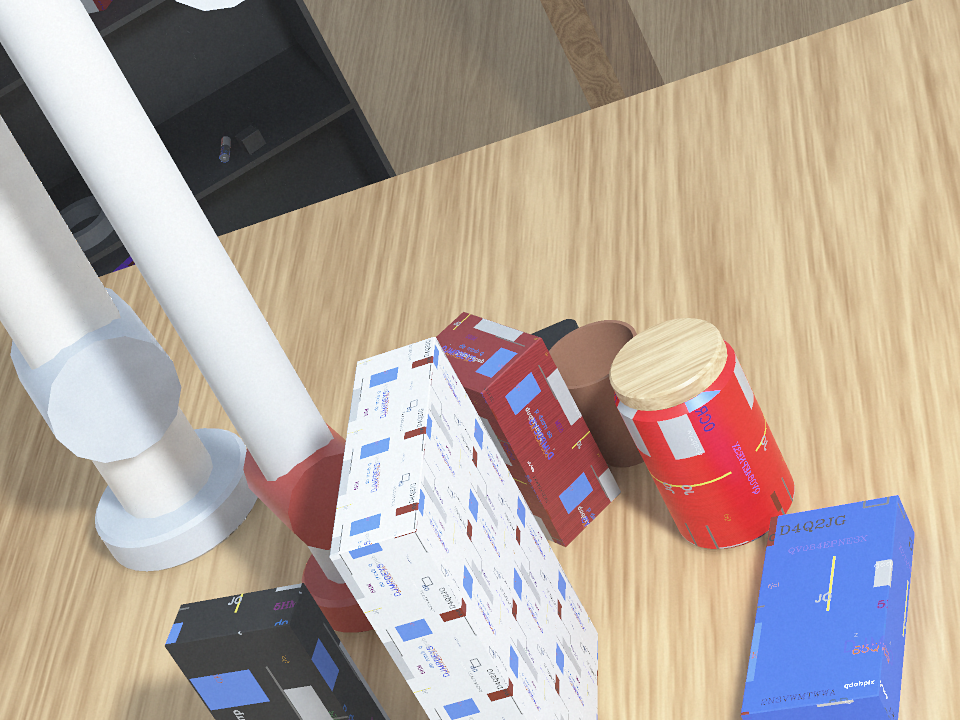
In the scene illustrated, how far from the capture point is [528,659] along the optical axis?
1.538m

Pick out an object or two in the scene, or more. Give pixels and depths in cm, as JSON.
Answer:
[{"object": "box", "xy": [454, 553], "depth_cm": 146.2}]

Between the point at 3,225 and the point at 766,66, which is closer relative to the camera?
the point at 3,225

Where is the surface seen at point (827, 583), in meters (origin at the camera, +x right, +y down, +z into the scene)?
(0.227, 0.146, 1.596)

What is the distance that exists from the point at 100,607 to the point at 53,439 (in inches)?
11.00

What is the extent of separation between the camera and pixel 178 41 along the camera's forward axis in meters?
3.606

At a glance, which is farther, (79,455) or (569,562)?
(79,455)

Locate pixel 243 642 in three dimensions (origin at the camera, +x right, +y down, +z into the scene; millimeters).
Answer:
(-155, 185, 1605)

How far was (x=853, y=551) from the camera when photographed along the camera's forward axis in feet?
5.279

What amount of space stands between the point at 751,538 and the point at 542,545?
0.528 ft

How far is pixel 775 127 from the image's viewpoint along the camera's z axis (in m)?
2.121

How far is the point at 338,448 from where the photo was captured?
1.753 meters

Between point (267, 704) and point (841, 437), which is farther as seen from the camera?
point (841, 437)

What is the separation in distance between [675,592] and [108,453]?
1.590 feet

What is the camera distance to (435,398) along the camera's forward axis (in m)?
1.519

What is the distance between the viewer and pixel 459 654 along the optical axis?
4.812ft

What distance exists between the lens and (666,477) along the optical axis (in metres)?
1.688

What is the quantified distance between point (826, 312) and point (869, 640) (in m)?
0.407
